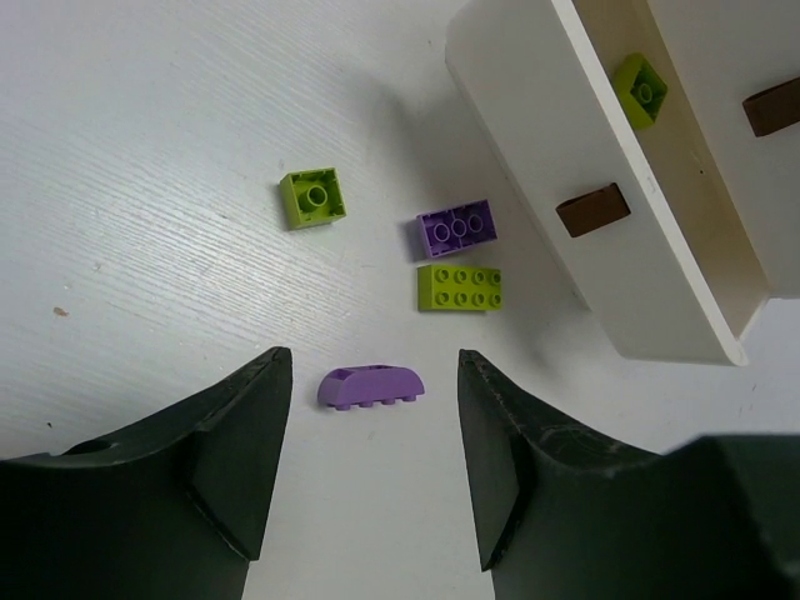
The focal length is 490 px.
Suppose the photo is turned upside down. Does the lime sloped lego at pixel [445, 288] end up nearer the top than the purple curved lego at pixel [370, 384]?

No.

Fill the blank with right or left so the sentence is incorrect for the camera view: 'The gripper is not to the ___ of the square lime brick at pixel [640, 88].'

Left.

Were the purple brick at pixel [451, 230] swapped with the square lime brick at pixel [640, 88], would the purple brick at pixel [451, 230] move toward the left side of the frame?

No.

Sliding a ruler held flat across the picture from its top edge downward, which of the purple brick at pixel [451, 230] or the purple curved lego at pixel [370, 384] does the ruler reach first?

The purple brick.

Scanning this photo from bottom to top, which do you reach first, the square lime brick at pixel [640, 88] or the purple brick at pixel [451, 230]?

The purple brick.

